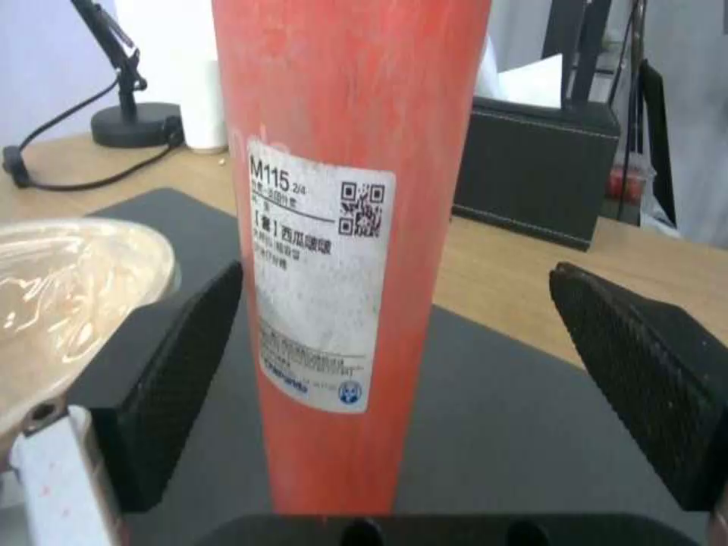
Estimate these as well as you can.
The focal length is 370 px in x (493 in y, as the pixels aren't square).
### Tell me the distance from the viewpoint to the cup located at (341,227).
4 in

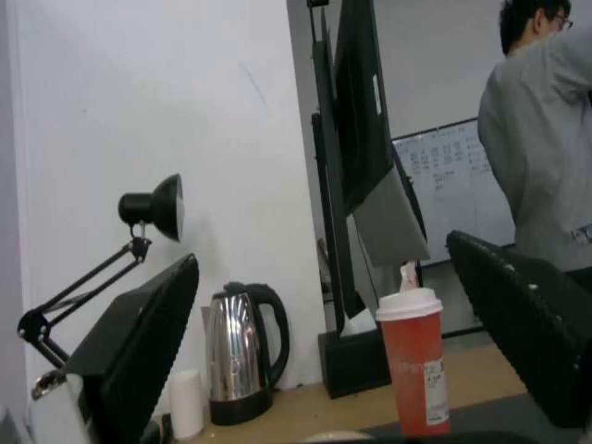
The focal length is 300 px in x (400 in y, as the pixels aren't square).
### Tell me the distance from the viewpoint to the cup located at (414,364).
15 in

